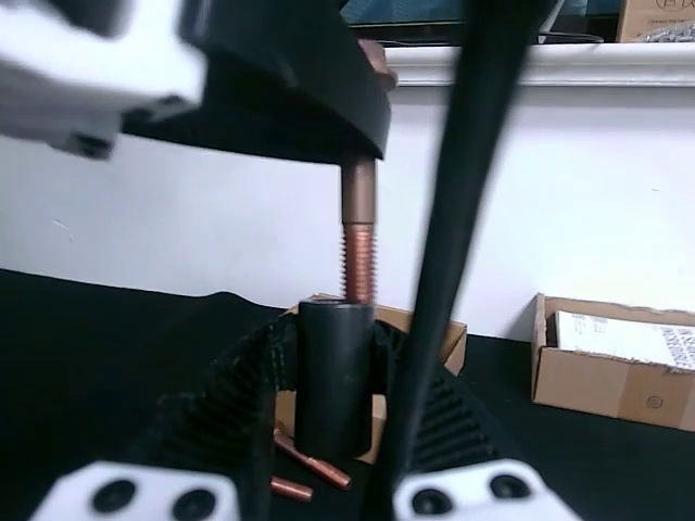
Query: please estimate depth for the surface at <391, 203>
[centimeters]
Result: The camera is 48.9 cm from the surface at <391, 203>.
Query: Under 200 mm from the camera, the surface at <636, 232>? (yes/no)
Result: no
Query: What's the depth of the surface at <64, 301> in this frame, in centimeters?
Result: 56.9 cm.
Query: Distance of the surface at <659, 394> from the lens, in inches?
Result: It's roughly 13.9 in from the lens.
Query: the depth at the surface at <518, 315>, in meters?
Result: 0.482 m, roughly.
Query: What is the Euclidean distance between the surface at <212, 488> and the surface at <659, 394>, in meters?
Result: Estimated: 0.372 m.
